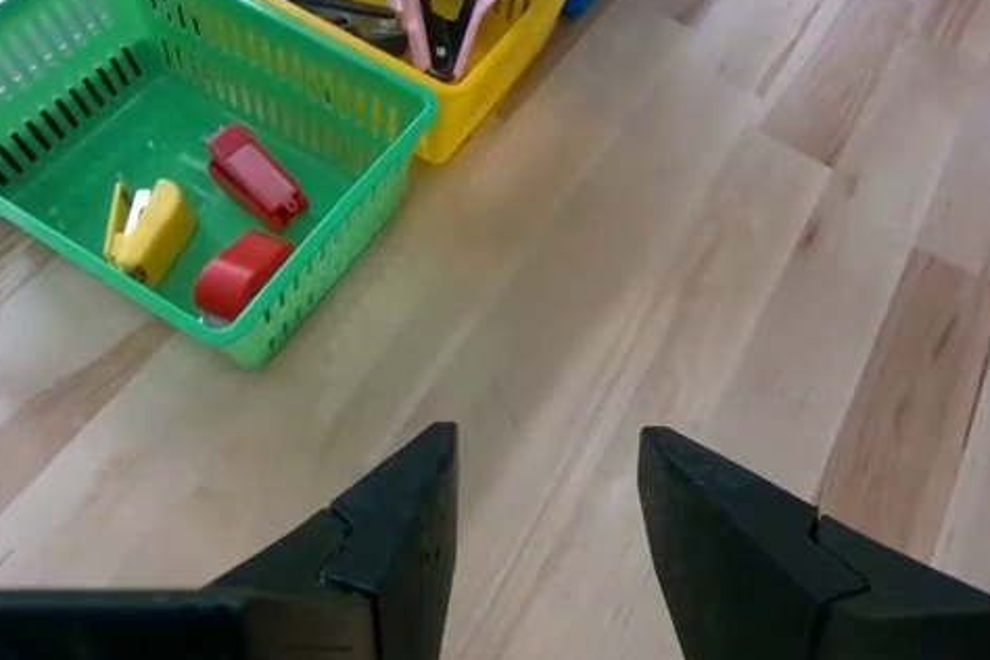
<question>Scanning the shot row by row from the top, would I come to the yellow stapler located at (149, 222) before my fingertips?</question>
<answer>Yes.</answer>
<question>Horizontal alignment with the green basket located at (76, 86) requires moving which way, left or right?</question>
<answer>Left.</answer>
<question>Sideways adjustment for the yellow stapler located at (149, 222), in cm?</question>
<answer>Left 13.2 centimeters.</answer>
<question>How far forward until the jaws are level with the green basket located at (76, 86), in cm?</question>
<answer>18.5 centimeters.</answer>
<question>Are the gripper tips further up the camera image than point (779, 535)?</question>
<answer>Yes.</answer>
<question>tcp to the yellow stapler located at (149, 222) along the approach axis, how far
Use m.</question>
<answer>0.143 meters.</answer>
